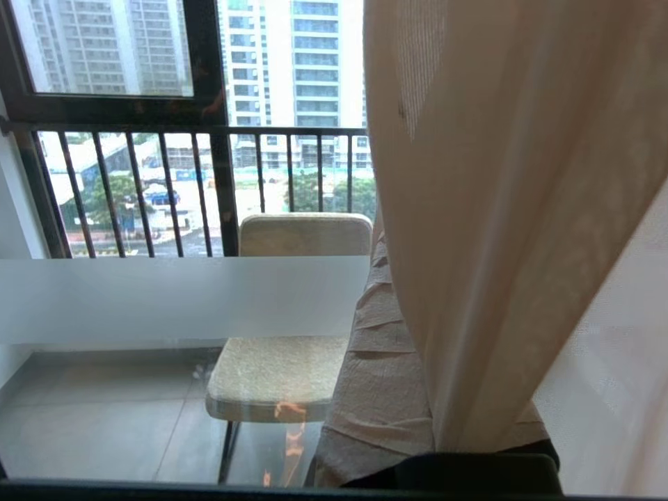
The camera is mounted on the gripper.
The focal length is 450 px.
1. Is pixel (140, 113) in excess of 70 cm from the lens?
yes
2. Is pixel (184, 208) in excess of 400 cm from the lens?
no
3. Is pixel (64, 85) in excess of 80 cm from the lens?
yes
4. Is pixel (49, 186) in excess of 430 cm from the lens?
no
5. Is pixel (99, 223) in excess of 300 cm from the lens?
no
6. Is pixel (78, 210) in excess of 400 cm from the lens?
no
